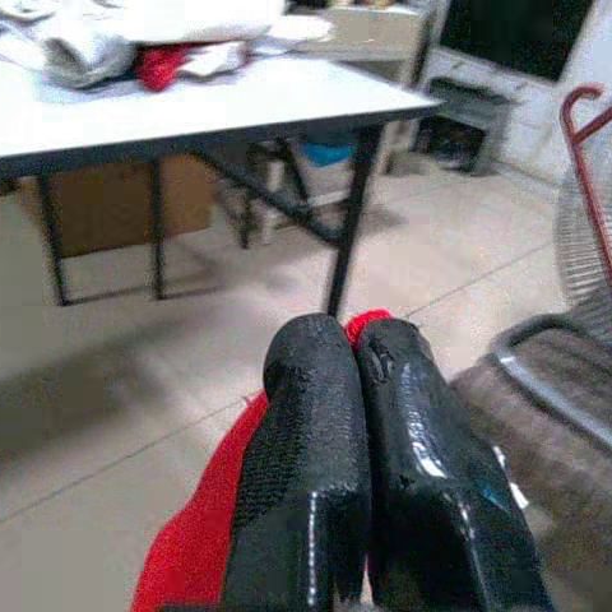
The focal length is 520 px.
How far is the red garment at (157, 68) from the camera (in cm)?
52.0
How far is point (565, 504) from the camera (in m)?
0.610
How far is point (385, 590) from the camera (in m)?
0.062
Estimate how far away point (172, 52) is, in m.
0.542
